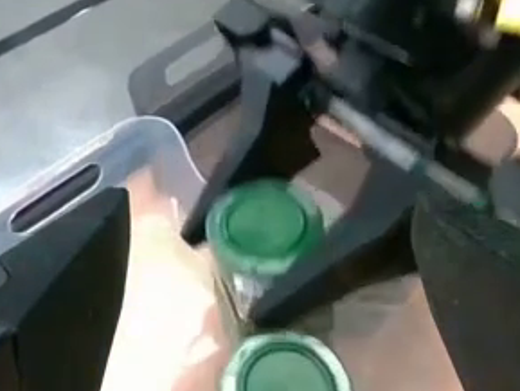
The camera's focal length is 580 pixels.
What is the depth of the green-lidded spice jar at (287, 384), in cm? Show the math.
Physical size ≈ 4.3 cm
Endpoints: (220, 384), (349, 384)
Size in the image = 349 - 220 = 129 px
Depth = focal length · physical size / size in the image = 580 · 4.3 / 129 = 19.3 cm
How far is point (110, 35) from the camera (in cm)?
184.4
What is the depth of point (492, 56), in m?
0.209
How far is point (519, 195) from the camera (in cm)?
16.5
